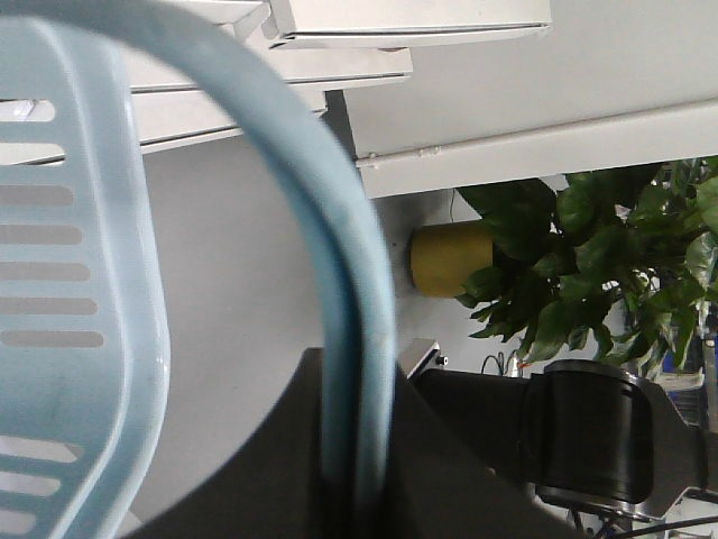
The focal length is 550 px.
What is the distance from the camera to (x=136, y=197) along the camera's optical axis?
221 mm

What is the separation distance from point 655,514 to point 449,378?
5.94 inches

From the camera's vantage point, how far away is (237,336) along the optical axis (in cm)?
123.0

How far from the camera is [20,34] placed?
19.2 centimetres

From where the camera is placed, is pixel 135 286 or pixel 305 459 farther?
pixel 135 286

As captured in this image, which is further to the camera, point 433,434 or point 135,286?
point 135,286

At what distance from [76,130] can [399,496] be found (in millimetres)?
190

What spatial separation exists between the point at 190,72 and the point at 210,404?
1.182 meters

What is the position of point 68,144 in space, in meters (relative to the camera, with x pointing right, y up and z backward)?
(-0.105, 0.040, -0.211)

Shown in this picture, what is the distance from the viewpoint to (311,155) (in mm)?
77

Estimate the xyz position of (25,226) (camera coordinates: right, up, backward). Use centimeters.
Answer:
(-12.9, 0.9, -22.3)

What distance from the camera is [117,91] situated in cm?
20.5

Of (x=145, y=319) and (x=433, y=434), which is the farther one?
(x=145, y=319)

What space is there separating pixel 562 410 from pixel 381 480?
321 mm

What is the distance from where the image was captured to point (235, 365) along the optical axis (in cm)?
122.4

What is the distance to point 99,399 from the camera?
0.243 metres

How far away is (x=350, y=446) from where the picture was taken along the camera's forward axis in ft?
0.270
